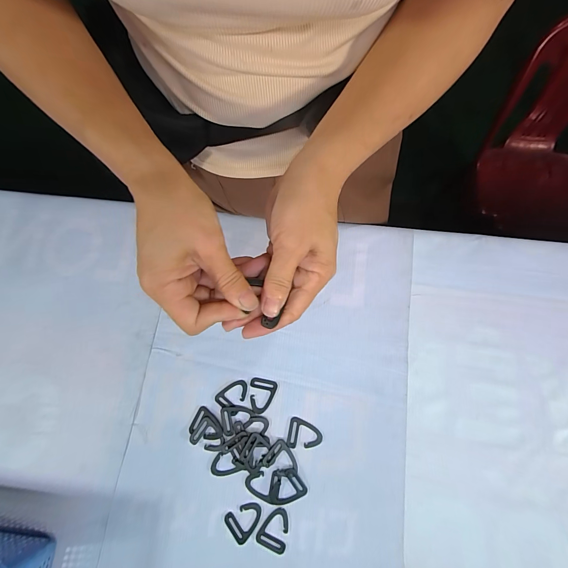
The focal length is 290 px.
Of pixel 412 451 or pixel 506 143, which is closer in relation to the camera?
pixel 412 451

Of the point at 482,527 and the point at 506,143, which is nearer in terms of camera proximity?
the point at 482,527

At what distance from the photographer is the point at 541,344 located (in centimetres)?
39.8

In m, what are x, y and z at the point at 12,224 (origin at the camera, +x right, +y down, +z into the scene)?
(-0.438, -0.096, 0.473)

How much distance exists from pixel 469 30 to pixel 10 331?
63.7cm

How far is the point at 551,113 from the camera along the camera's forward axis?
820mm

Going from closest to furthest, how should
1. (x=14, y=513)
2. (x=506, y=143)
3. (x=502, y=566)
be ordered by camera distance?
1. (x=502, y=566)
2. (x=14, y=513)
3. (x=506, y=143)

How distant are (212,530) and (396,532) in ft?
0.734

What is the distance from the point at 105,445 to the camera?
0.390 metres

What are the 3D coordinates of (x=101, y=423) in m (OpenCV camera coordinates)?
(-0.245, 0.188, 0.396)

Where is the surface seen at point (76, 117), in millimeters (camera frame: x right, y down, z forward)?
(-139, -112, 197)

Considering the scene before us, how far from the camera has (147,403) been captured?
1.305ft

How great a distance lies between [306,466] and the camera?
1.221 ft

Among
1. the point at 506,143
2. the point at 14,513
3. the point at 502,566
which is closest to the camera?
the point at 502,566

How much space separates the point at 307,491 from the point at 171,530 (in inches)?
6.81

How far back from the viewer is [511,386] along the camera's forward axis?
0.385 m

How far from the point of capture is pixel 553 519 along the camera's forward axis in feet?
1.165

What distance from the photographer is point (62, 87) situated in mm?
192

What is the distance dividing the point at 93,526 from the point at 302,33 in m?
0.561

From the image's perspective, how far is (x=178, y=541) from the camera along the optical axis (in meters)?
0.357

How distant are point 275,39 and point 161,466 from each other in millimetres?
467

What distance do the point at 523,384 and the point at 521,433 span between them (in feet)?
0.198

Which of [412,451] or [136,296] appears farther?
[136,296]
